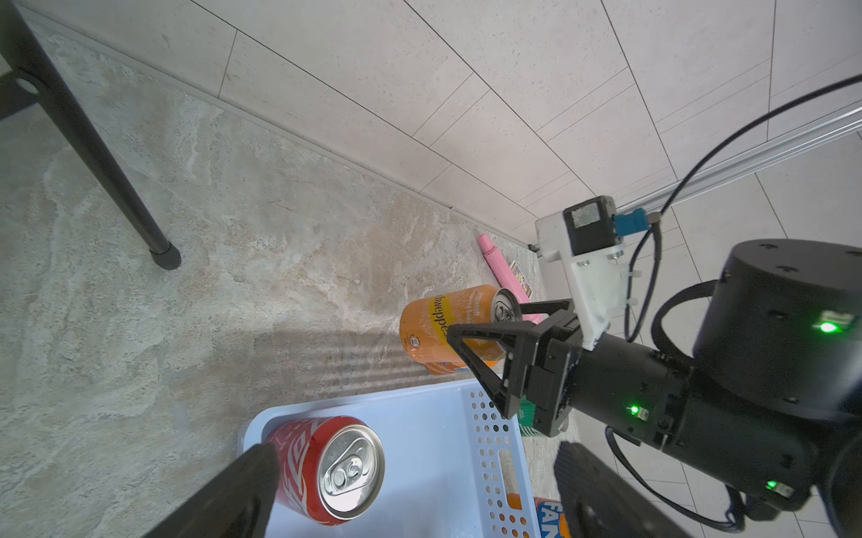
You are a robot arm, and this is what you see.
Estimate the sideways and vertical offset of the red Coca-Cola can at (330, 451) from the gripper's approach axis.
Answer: Left: 5.8 centimeters; down: 9.6 centimeters
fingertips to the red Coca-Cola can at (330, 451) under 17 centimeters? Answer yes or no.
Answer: Yes
